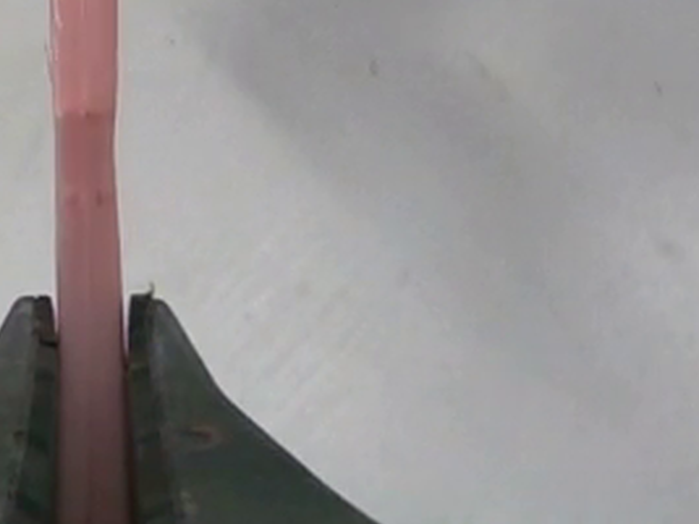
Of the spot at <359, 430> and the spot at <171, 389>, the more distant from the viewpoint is the spot at <359, 430>.
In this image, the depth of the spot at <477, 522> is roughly 41 cm.
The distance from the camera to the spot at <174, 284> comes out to 42 cm.
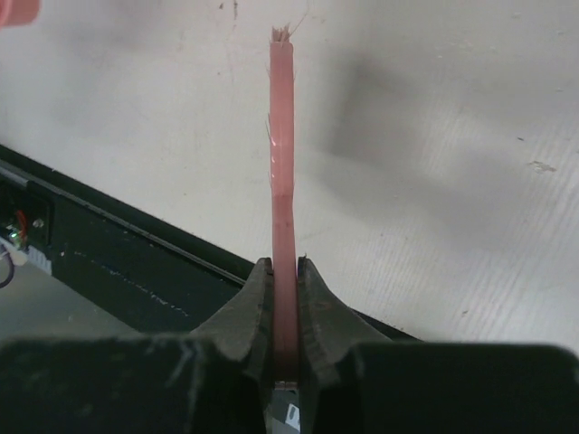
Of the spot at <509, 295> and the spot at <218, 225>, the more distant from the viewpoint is the spot at <218, 225>.
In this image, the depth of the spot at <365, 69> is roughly 32 cm.
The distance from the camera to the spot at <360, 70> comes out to 32 cm.
